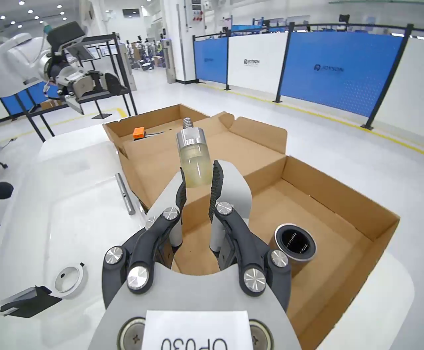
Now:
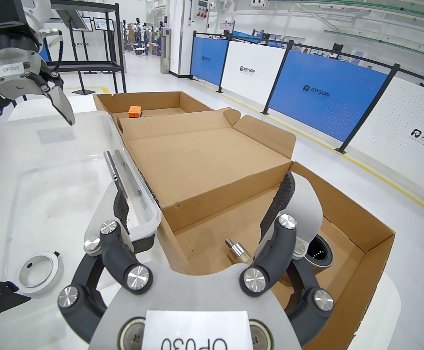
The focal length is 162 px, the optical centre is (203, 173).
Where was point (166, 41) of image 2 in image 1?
[168, 52]
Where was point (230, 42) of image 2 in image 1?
[230, 38]
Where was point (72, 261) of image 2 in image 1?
[94, 269]
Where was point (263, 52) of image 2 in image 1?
[265, 41]
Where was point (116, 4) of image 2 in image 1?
[113, 33]
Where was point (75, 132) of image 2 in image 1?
[89, 162]
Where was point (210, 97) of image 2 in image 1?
[217, 97]
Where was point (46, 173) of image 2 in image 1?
[71, 199]
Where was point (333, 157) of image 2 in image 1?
[360, 135]
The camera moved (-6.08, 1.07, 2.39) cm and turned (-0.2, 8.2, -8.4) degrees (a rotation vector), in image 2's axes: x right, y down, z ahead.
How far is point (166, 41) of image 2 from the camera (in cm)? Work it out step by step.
In image 1: (168, 52)
Lens distortion: too large to triangulate
Depth by eye: about 399.6 cm
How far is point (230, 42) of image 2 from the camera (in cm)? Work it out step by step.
In image 1: (230, 38)
Lens distortion: too large to triangulate
Depth by eye: about 302.0 cm
